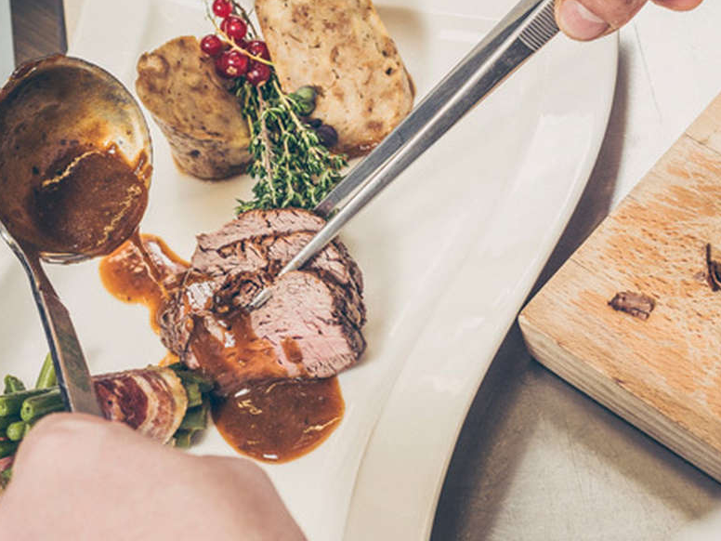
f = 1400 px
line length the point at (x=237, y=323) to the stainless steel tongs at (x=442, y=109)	112 millimeters
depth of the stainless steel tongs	454 millimeters
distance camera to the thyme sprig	531 millimeters
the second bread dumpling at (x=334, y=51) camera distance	526 millimeters
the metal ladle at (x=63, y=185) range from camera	508 millimeters
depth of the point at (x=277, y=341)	492 millimeters
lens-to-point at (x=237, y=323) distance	498 millimeters
